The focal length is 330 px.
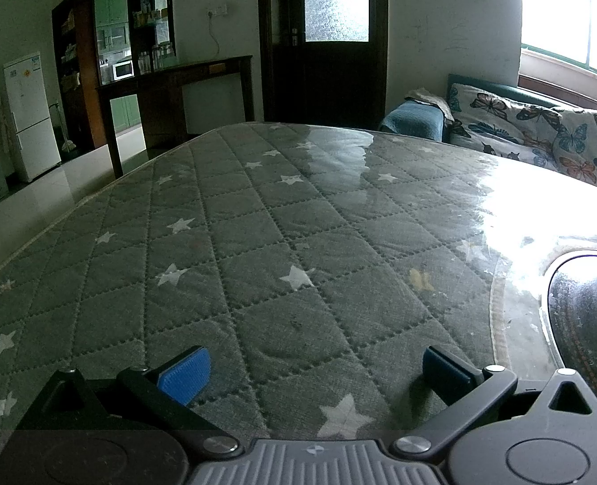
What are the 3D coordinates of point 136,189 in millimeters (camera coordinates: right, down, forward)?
(-208, -71, 386)

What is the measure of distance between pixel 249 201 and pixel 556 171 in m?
1.596

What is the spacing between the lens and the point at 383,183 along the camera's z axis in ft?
1.146

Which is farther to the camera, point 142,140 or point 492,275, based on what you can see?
point 142,140

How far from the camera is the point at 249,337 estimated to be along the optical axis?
0.594 ft

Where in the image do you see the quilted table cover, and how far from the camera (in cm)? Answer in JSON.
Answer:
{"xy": [271, 241], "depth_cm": 26.1}

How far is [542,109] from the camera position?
1260mm

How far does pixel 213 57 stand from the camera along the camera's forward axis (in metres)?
2.271

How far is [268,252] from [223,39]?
253.1cm

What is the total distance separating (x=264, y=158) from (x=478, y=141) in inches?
51.63

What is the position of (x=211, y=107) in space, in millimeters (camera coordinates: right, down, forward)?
(-716, -1108, 2468)

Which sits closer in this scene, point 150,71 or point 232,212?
point 232,212

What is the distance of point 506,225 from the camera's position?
0.274 metres

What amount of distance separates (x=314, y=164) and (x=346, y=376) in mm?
297

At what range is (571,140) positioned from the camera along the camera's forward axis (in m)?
1.207

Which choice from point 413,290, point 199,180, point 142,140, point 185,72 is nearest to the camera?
point 413,290

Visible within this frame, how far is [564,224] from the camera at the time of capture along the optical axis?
27.9 cm

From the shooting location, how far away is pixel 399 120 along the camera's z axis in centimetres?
116.4
